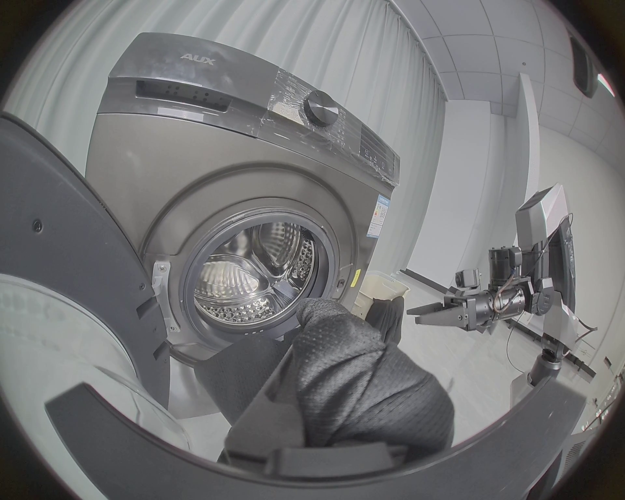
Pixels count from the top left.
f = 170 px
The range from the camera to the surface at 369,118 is 93.2 cm.
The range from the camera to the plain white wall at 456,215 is 182.1 cm.
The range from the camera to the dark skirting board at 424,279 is 214.0 cm.
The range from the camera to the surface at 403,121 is 115.8 cm.
